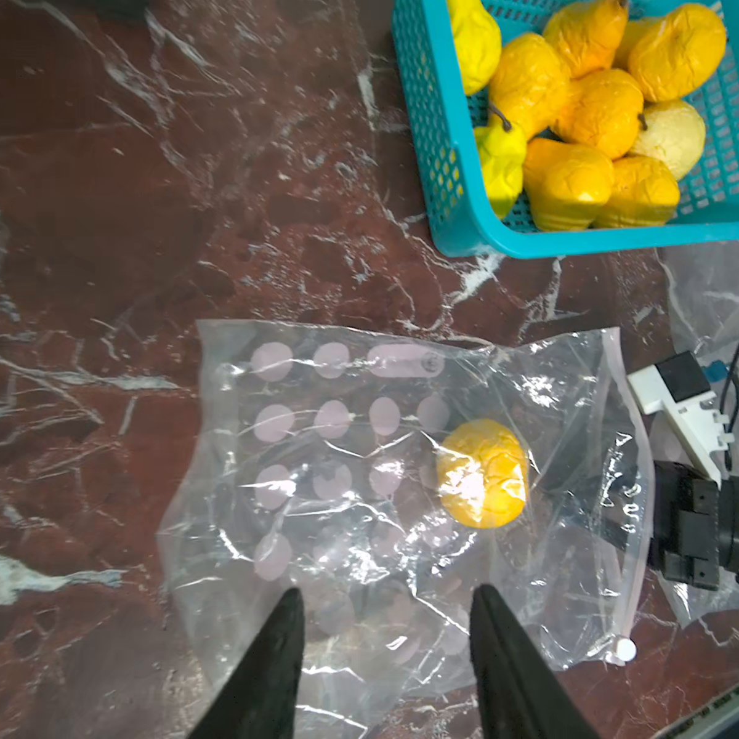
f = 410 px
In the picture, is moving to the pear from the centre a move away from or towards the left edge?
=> Away from.
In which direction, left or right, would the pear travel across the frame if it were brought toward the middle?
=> Left.
